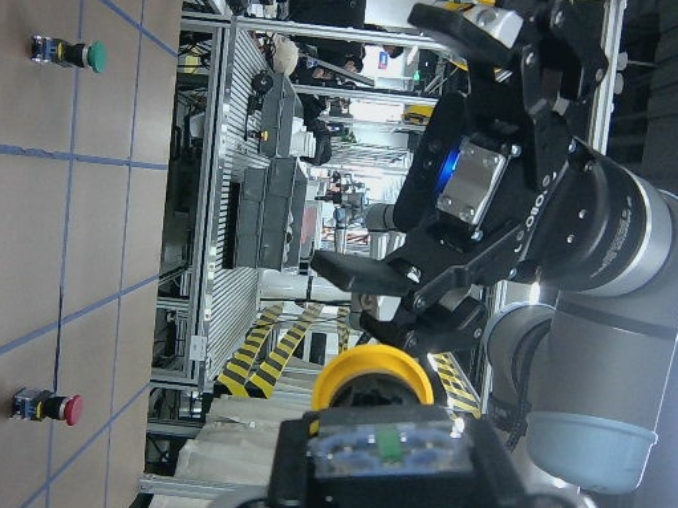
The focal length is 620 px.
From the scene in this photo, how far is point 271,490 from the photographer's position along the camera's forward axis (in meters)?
0.124

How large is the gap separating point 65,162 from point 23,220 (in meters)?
0.130

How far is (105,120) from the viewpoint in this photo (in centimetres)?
97.5

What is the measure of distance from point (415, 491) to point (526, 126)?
181 mm

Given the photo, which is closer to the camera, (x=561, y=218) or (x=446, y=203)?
(x=446, y=203)

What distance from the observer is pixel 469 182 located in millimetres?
267

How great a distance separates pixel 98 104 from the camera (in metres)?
0.939

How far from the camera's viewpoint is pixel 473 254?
0.267 m

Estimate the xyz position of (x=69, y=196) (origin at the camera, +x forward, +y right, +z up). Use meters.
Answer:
(0.878, -0.386, 0.082)

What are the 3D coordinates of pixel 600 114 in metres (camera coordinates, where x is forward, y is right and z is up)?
(1.261, 0.538, 0.287)

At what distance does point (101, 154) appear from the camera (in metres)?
0.974

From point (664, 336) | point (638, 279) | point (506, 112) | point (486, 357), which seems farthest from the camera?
point (486, 357)

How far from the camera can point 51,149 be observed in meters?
0.805

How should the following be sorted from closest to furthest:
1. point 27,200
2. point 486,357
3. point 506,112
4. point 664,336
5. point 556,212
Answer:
point 506,112, point 556,212, point 664,336, point 486,357, point 27,200

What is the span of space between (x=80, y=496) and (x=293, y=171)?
1.282 meters

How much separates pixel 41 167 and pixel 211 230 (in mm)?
1038

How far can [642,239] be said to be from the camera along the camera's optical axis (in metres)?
0.333

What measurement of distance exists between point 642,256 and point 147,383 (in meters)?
1.232

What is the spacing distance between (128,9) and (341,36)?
0.760 m

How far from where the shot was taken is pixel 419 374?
0.188 meters

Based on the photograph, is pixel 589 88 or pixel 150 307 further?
pixel 150 307

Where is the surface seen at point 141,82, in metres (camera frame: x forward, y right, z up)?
(1.116, -0.362, 0.314)

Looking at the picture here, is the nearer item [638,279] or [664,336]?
[638,279]
